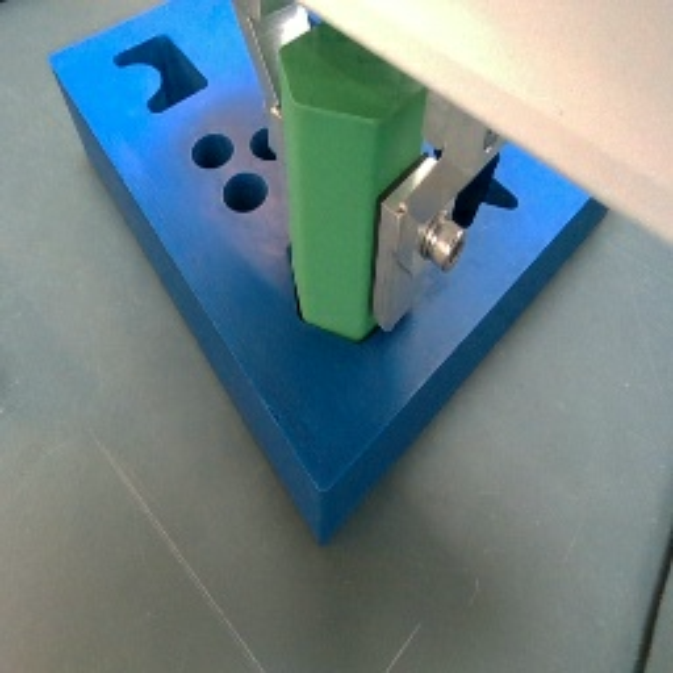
point <151, 605> camera distance (mm): 147
Distance (point <624, 227>, point <151, 605>) (mm): 278
point <187, 64> depth (mm): 210
closest to lens, point <511, 261> or point <211, 59>: point <511, 261>
point <298, 521> / point <187, 64> distance (mm): 178
depth reading for point <90, 103> (mm): 190
